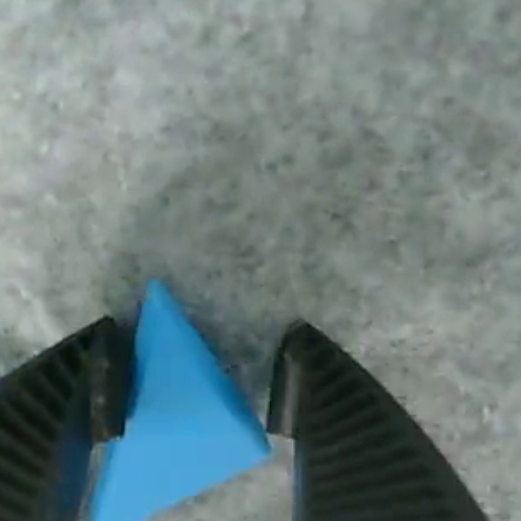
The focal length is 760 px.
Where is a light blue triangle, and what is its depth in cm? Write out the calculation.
Position in the image: (194, 432)
Edge pixels: (131, 413), (268, 449)
Apparent span = √((268 - 131)² + (449 - 413)²) = 142 px
True span ≈ 2.2 cm
Distance = focal length × true span / apparent span = 760 × 2.2 / 142 = 11.8 cm
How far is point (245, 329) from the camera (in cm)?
11.4
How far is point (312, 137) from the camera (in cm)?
10.0
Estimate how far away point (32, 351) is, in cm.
11.7
